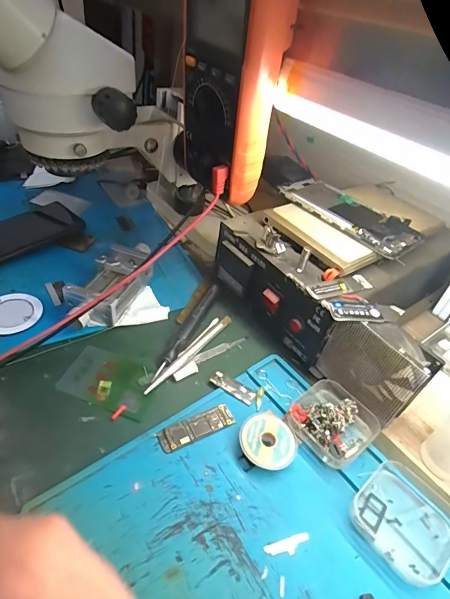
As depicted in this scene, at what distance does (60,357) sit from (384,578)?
305 millimetres

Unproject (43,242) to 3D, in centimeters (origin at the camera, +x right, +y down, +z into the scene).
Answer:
(-23.1, -7.3, 46.2)

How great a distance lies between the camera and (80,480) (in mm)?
275

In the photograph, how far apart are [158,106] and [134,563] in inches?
17.71

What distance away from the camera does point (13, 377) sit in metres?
0.331

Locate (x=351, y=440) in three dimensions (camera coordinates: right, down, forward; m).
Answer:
(0.107, 0.118, 0.325)

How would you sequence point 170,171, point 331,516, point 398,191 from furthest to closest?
1. point 398,191
2. point 170,171
3. point 331,516

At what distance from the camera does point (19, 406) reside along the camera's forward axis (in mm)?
311

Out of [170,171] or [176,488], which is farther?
[170,171]

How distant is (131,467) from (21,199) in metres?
0.449

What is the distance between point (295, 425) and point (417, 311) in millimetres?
252

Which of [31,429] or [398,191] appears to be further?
[398,191]

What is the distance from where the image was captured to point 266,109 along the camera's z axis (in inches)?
11.31

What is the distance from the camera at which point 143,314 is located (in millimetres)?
401

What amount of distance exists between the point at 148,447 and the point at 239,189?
22.7 cm

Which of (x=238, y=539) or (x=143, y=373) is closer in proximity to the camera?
(x=238, y=539)

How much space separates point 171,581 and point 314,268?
0.265 meters

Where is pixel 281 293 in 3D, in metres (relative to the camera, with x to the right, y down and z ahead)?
(0.054, -0.006, 0.365)

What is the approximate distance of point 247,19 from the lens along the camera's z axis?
0.762 feet

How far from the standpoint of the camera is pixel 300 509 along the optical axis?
0.929ft

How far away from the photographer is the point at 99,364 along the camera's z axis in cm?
35.6

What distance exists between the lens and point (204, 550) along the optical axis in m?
0.257

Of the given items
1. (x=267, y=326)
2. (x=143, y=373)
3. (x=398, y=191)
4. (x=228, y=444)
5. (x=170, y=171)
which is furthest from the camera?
(x=398, y=191)
